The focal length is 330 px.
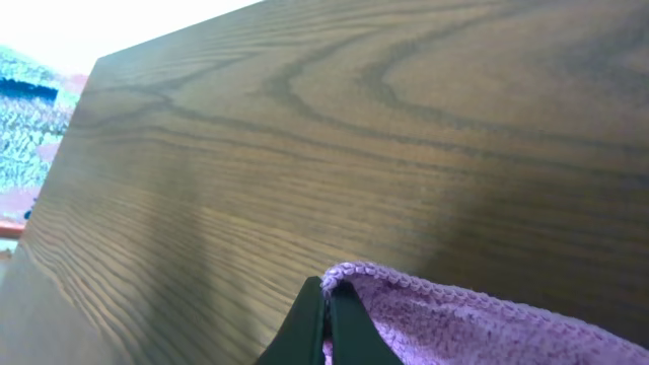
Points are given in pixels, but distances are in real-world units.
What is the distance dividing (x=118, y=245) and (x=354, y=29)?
12.44 inches

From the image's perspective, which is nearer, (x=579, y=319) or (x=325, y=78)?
(x=579, y=319)

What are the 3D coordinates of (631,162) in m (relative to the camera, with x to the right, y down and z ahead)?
(0.121, -0.007, 0.127)

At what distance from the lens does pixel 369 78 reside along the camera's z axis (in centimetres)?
21.6

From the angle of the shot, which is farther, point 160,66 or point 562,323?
point 160,66

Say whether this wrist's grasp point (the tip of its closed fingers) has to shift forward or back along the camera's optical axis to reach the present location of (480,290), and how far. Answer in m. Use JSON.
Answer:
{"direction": "forward", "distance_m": 0.048}

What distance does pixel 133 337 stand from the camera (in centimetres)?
28.0

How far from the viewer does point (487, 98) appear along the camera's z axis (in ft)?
0.547

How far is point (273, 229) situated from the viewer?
0.734 feet

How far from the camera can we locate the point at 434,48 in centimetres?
19.4

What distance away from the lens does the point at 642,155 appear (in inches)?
4.95

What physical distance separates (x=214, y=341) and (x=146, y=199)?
181mm

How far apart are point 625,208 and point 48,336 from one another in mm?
528

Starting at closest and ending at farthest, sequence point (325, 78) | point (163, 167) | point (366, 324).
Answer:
point (366, 324), point (325, 78), point (163, 167)

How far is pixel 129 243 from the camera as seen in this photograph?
33.2cm

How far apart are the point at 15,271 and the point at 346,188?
23.69 inches

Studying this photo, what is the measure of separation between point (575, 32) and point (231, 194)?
0.764 ft

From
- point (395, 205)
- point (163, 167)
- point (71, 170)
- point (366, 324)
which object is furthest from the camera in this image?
point (71, 170)

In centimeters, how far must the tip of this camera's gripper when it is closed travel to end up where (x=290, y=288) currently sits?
11.2

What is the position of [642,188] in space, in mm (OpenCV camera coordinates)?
(121, 3, 123)

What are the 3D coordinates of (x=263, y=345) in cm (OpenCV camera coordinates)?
(-3.6, 10.0, 20.0)

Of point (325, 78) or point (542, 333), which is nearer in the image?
point (542, 333)

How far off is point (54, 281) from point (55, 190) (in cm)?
17.6

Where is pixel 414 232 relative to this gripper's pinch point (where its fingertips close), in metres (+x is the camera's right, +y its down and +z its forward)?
(0.048, -0.009, 0.073)

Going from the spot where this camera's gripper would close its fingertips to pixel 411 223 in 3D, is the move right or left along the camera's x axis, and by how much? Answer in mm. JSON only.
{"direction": "right", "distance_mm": 47}

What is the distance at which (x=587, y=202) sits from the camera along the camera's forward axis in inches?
5.15

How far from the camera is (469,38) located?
183 mm
